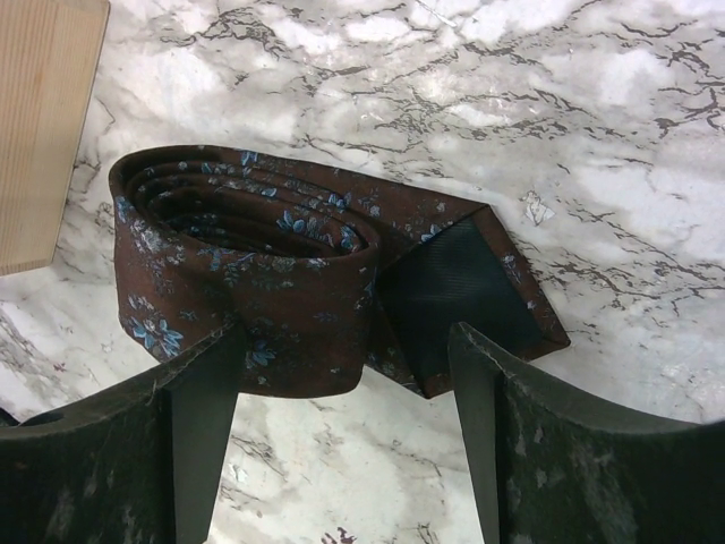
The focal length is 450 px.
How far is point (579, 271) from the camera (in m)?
0.149
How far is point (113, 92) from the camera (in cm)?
21.9
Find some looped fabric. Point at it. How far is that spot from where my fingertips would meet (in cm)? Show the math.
Where the fingertips would meet: pixel (348, 333), depth ≈ 14.9 cm
Looped fabric: pixel (273, 240), depth ≈ 17.0 cm
Forward = object depth - fingertip depth = 17.0 - 14.9 = 2.1 cm
Right of the fingertips ≈ -3.0 cm
Down from the fingertips ≈ -3.3 cm
Total distance = √(forward² + right² + down²) = √(2.1² + (-3.0)² + (-3.3)²) = 4.9 cm
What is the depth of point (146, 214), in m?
0.143
